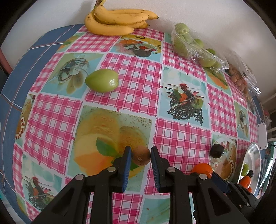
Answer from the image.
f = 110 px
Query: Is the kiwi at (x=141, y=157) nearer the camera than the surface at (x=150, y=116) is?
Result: yes
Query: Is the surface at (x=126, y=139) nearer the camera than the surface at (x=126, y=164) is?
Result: no
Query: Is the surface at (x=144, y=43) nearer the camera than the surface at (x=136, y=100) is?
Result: no
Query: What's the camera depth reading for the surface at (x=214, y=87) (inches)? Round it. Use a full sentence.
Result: From the viewpoint of this photo, the surface at (x=214, y=87) is 9 in away.
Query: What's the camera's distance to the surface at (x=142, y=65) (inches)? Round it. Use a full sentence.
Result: From where the picture was taken, the surface at (x=142, y=65) is about 8 in away.
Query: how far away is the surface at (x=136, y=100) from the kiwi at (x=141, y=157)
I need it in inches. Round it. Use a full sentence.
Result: The vector from the kiwi at (x=141, y=157) to the surface at (x=136, y=100) has a length of 4 in.
